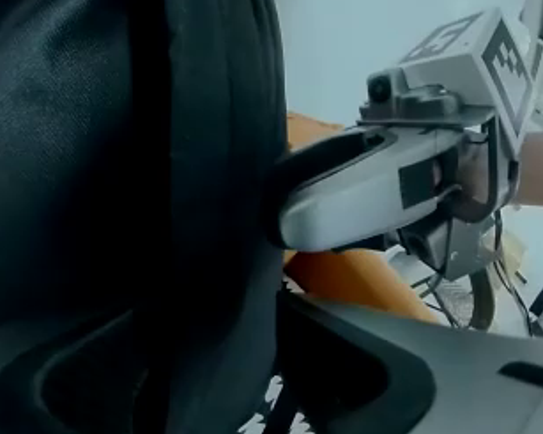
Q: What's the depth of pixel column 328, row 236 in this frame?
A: ~10.9 cm
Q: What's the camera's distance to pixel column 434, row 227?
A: ~15.5 cm
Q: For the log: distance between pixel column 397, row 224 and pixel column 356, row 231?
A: ~1.9 cm
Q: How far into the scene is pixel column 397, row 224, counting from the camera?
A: ~11.3 cm
